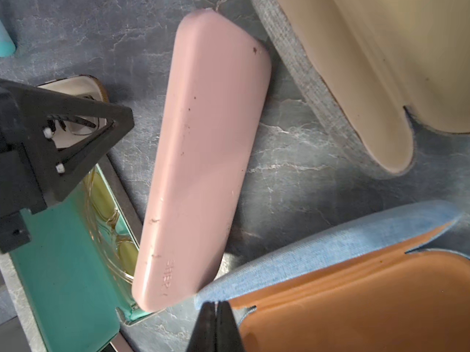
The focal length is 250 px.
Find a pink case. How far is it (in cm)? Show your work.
Pixel: (202, 155)
Edges: (180, 300), (229, 20)
Apparent size = sqrt((229 - 180)^2 + (300 - 20)^2) = 284 px
True size ≈ 16.3 cm
Depth = focal length * true size / apparent size = 250 * 16.3 / 284 = 14.3 cm
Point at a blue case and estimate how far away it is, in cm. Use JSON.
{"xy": [335, 240], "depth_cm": 12.6}
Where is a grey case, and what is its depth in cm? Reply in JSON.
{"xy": [286, 41], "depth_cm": 12.4}
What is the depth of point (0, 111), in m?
0.123
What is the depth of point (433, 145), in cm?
14.5
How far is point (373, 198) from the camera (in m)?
0.161
